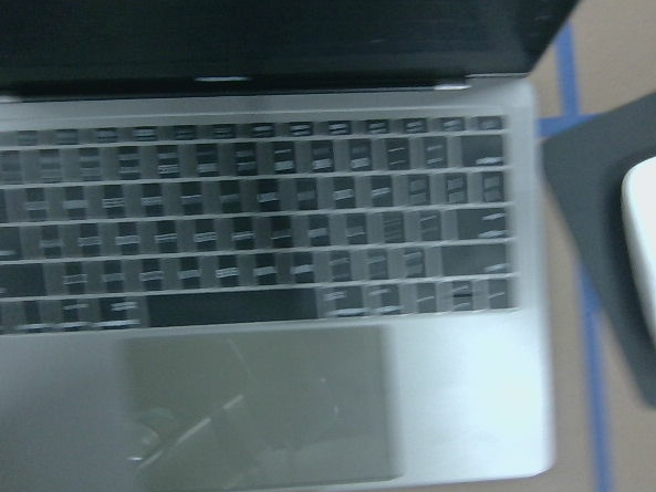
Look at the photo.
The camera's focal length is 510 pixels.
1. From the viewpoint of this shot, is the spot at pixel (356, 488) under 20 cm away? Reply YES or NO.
NO
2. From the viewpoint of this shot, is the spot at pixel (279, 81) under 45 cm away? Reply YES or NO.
YES
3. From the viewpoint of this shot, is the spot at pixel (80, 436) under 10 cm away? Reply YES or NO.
NO
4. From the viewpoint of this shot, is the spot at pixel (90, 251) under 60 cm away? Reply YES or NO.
YES
